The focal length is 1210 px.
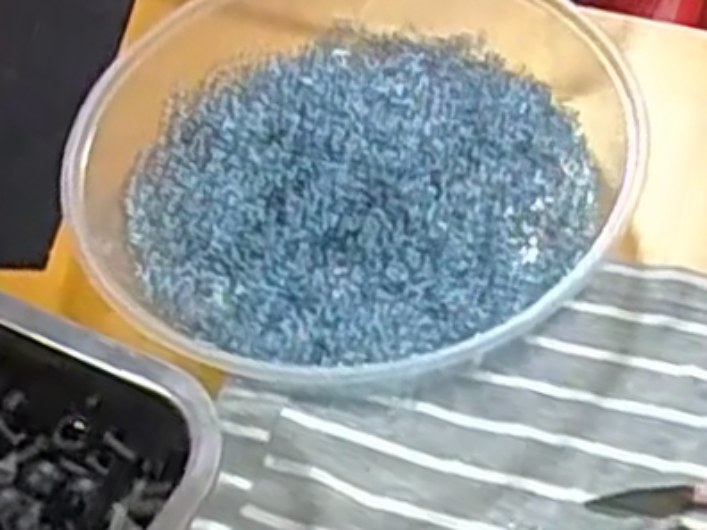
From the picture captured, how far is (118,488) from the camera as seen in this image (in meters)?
0.434

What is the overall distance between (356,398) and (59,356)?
0.109 metres

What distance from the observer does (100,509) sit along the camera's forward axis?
0.424m

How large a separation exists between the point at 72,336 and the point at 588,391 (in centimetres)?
18.9

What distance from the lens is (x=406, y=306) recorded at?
18.18 inches

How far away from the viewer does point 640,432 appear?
43.4cm

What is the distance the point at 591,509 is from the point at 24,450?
0.204 meters

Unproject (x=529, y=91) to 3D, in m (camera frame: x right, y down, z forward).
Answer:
(0.076, -0.074, 0.521)

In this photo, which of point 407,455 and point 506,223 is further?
point 506,223

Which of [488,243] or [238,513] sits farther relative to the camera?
[488,243]

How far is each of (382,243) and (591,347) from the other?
90 mm

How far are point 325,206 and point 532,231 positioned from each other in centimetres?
8.3

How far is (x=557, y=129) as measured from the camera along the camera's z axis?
20.01 inches

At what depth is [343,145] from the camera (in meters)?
0.500

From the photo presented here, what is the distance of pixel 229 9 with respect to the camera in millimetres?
586

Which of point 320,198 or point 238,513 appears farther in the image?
point 320,198

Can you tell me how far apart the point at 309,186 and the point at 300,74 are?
72 mm

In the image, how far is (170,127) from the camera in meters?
0.542

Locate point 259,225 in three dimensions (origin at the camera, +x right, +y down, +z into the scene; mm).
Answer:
(-38, -16, 488)

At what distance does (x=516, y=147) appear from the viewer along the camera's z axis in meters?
0.501

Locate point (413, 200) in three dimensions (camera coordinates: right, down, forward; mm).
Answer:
(24, -26, 485)
